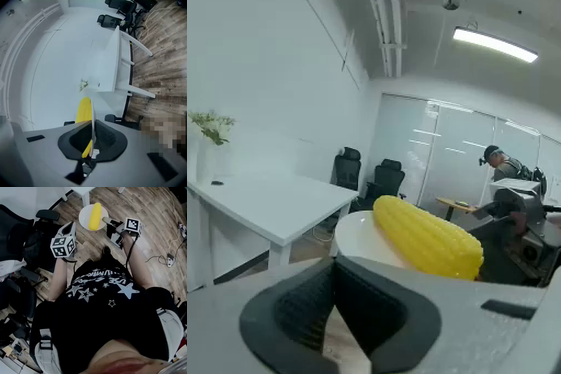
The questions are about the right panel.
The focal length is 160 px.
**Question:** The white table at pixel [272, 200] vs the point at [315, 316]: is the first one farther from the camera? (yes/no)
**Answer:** Yes.

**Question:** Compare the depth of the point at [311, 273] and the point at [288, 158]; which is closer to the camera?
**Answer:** The point at [311, 273], I think.

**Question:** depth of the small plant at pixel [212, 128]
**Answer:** Roughly 40.9 centimeters.

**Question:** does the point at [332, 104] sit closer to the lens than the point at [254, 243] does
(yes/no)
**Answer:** No.

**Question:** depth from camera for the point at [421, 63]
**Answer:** Approximately 278.3 centimeters.

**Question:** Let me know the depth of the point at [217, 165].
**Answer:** Maybe 59.3 centimeters.

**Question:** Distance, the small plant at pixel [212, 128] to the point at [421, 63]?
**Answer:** My estimate is 354.6 centimeters.

